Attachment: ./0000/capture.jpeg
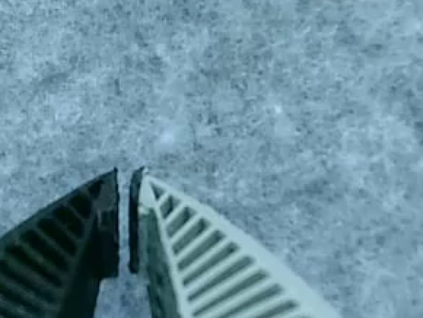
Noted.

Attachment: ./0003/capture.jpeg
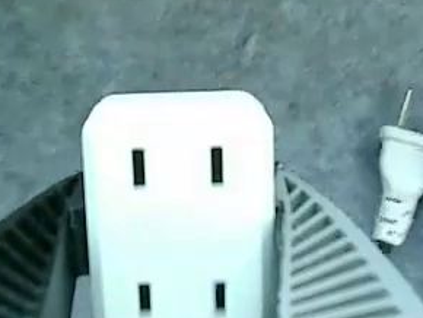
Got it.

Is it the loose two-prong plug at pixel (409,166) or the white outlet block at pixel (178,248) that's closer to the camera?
The white outlet block.
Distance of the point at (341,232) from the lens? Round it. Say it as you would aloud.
Eleven centimetres.
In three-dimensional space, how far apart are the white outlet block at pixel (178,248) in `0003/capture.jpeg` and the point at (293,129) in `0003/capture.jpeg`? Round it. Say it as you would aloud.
Thirteen centimetres.
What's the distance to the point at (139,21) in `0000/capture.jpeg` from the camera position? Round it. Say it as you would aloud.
Twelve centimetres.
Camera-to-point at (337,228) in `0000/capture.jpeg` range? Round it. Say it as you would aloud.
Twelve centimetres.
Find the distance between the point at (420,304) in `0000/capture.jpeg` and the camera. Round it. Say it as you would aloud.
Twelve centimetres.
